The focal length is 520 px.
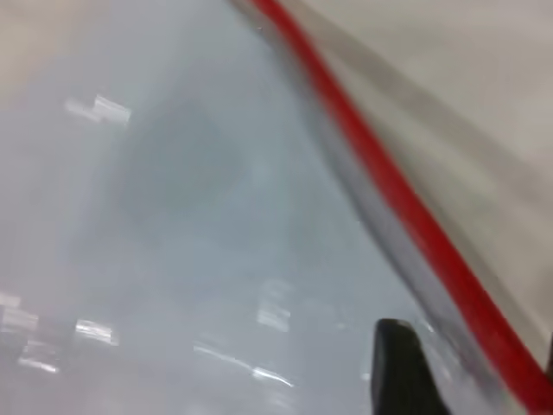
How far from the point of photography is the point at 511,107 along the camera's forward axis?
189 millimetres

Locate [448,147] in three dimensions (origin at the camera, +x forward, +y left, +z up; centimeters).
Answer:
(19.5, -6.5, 2.4)

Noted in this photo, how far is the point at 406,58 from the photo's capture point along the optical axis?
0.209 m

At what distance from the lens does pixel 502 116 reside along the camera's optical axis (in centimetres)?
19.0

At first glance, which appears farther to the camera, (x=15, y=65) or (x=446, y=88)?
(x=15, y=65)

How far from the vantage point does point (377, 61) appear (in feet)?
0.694

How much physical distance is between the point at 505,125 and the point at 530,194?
0.027 meters

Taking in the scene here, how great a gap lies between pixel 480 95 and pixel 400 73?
0.031m

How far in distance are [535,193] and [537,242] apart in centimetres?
1.7

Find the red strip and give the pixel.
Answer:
[415, 216]

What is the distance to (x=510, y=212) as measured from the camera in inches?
7.20

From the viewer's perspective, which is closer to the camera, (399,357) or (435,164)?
(399,357)

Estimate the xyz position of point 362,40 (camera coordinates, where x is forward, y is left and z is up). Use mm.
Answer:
(217, -37, 71)

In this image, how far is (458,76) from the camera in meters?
0.199

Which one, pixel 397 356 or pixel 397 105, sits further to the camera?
pixel 397 105

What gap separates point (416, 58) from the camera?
20.7cm

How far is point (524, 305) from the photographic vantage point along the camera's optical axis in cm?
17.8

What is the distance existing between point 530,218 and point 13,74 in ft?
0.887
